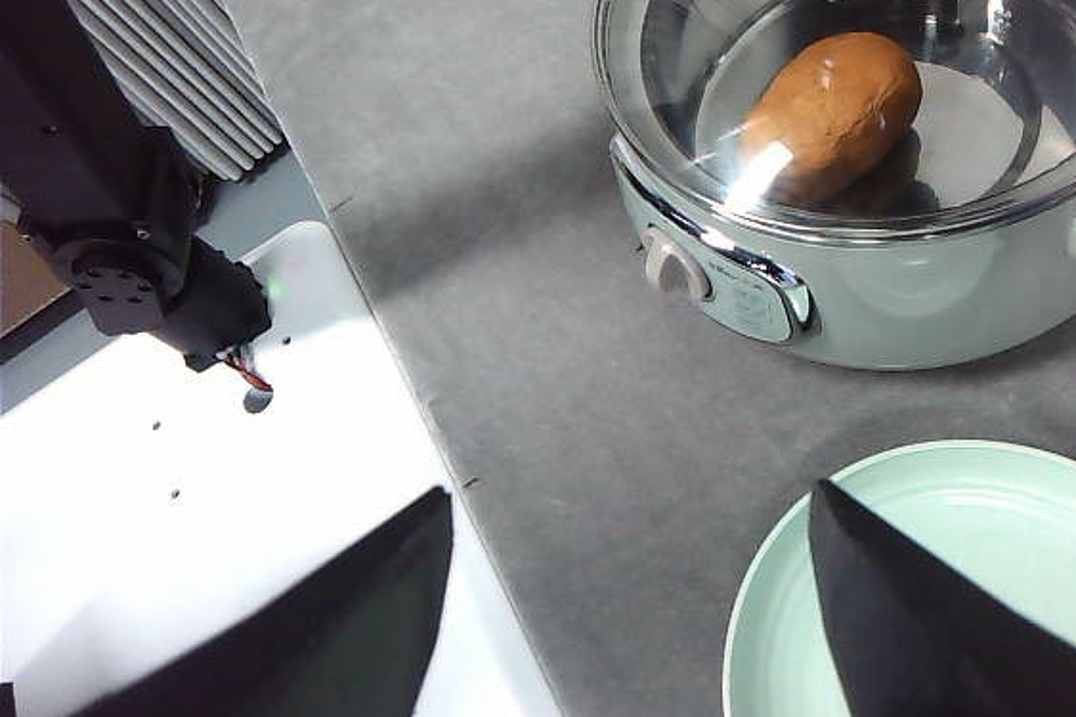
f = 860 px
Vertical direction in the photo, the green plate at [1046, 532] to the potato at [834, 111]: up.
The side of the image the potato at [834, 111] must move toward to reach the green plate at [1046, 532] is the right.
